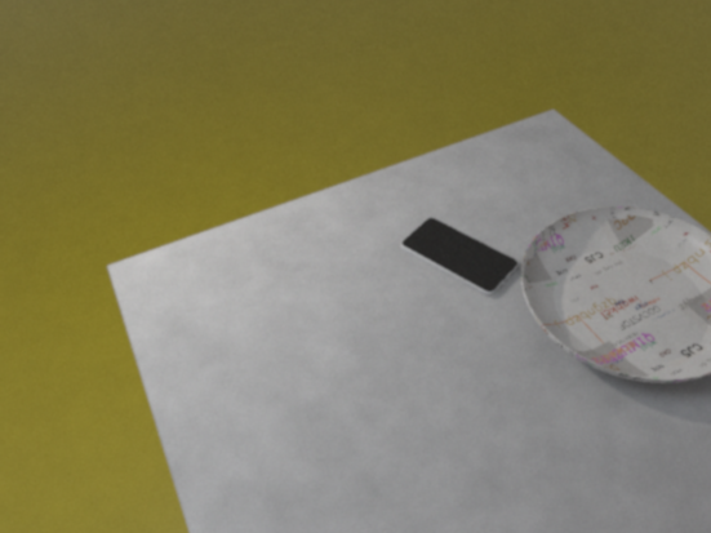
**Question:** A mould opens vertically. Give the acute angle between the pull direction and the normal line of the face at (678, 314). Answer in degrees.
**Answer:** 0

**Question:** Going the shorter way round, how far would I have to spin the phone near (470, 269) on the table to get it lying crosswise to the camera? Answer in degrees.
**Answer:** 42

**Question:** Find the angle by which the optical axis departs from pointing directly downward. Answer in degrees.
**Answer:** 44

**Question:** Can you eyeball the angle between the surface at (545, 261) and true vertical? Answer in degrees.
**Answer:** 61

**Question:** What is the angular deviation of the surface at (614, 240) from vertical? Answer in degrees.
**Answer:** 66

